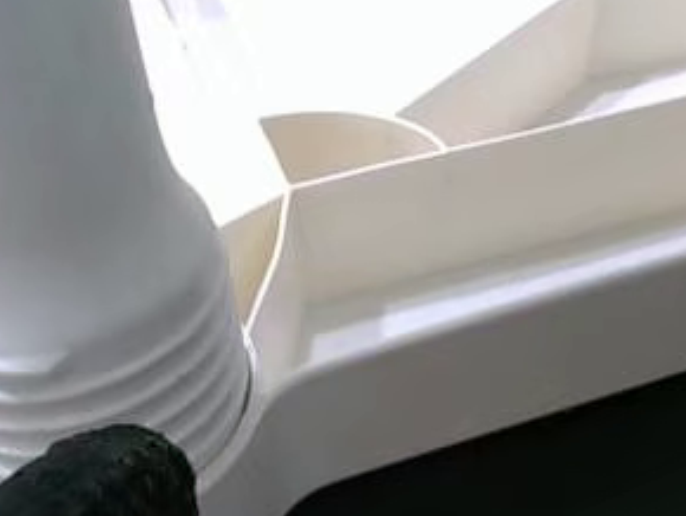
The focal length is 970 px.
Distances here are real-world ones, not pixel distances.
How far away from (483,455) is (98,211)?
0.304 ft

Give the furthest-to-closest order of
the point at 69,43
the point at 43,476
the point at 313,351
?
1. the point at 313,351
2. the point at 69,43
3. the point at 43,476

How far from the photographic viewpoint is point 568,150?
180 mm

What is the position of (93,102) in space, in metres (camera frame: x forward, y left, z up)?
(0.115, 0.029, 0.017)

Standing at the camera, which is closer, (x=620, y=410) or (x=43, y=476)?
(x=43, y=476)

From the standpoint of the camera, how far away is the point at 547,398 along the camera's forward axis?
0.178m

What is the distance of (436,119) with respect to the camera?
0.704 feet

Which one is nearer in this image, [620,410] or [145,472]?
[145,472]

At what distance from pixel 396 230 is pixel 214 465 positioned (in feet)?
0.185

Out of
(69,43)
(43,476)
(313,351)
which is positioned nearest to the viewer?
(43,476)

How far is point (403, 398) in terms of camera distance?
166 millimetres

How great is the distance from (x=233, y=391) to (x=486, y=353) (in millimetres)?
47

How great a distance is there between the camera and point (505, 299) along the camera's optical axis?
16.2 centimetres

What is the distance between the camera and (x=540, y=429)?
18.3 cm

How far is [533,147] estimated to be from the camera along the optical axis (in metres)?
0.177

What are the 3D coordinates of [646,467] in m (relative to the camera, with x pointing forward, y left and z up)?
(0.175, -0.058, -0.040)

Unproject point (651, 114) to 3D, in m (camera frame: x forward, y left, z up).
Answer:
(0.181, -0.058, 0.027)

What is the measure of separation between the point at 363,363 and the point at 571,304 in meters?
0.038

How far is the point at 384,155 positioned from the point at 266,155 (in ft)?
0.085

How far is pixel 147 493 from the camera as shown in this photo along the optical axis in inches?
3.40

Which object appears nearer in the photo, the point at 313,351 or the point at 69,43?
the point at 69,43

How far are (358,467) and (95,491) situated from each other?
9.9 cm

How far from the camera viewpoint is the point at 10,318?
122mm
